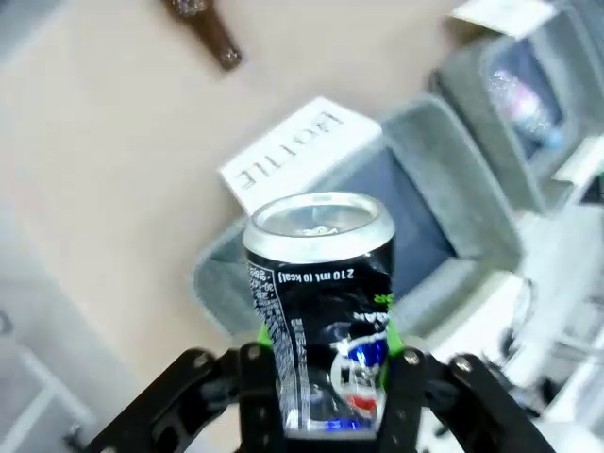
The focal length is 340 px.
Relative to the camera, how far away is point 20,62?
0.266 metres

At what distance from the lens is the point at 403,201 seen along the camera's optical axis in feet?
1.270

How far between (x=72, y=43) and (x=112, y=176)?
17.3cm

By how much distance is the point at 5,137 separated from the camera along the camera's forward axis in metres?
0.268

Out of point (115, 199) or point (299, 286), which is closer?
point (299, 286)

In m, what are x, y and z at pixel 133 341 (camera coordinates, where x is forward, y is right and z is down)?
(0.323, -0.170, 0.113)

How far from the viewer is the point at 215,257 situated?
12.31 inches

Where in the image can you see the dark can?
(321, 284)

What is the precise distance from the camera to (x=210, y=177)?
351 mm

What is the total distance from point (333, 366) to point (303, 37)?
381 mm

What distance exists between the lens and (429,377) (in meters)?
0.098

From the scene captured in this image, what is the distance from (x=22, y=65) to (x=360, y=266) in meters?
0.425

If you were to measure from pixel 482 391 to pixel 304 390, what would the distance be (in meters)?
0.060

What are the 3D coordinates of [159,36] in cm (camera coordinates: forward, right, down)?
(32.6, -15.4, -22.6)

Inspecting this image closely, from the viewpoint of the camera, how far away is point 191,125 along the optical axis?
344 mm

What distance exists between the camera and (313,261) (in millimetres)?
97

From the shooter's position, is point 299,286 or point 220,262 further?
point 220,262

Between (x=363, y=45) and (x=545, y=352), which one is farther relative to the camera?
(x=545, y=352)
